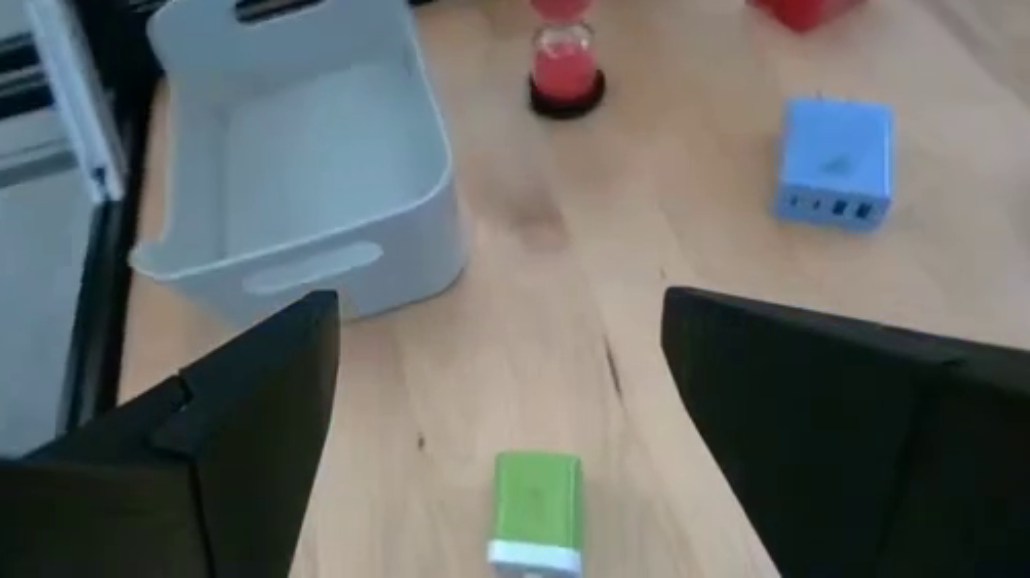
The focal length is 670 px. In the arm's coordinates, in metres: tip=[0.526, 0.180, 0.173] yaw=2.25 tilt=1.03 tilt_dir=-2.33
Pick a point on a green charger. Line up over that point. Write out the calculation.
Green charger: at (534, 507)
Spot straight below the gripper: (569, 525)
Gap right in the image ≈ -0.012 m
Gap up in the image ≈ 0.006 m
Image right, in the arm's axes = (cos(yaw), sin(yaw)) = (cos(2.25), sin(2.25)) = (-0.628, 0.778)
Image up, in the arm's axes = (-sin(yaw), cos(yaw)) = (-0.778, -0.628)
Move = gap right × image right + gap up × image up = -0.012 × (-0.628, 0.778) + 0.006 × (-0.778, -0.628) = (0.003, -0.013) m
Target = tip + move = (0.526, 0.180) + (0.003, -0.013) = (0.529, 0.167) m
Distance to move = √(0.003² + (-0.013)²) = 0.013 m
Lined up before the move (within 0.02 m)? 0.013 < 0.02, so yes
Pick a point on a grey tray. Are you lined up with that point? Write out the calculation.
Grey tray: at (308, 130)
Spot straight below the gripper: (569, 525)
Gap right in the image ≈ -0.133 m
Gap up in the image ≈ 0.229 m
Image right, in the arm's axes = (cos(yaw), sin(yaw)) = (cos(2.25), sin(2.25)) = (-0.628, 0.778)
Image up, in the arm's axes = (-sin(yaw), cos(yaw)) = (-0.778, -0.628)
Move = gap right × image right + gap up × image up = -0.133 × (-0.628, 0.778) + 0.229 × (-0.778, -0.628) = (-0.095, -0.247) m
Target = tip + move = (0.526, 0.180) + (-0.095, -0.247) = (0.431, -0.067) m
Distance to move = √((-0.095)² + (-0.247)²) = 0.265 m
Lined up (within 0.02 m)? 0.265 ≥ 0.02, so no
